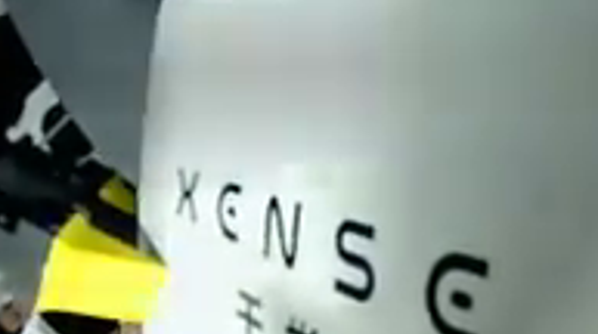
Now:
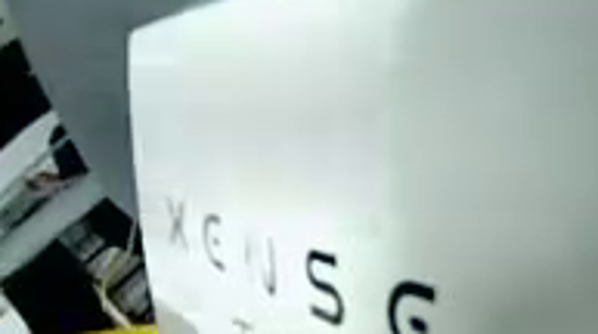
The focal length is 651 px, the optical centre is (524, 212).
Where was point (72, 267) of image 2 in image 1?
hidden
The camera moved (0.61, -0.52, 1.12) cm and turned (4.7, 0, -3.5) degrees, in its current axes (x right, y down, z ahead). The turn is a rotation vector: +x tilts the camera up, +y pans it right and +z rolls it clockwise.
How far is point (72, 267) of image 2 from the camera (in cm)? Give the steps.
Same point in image 1: hidden, so can't triangulate
Depth by eye ≈ 164.3 cm
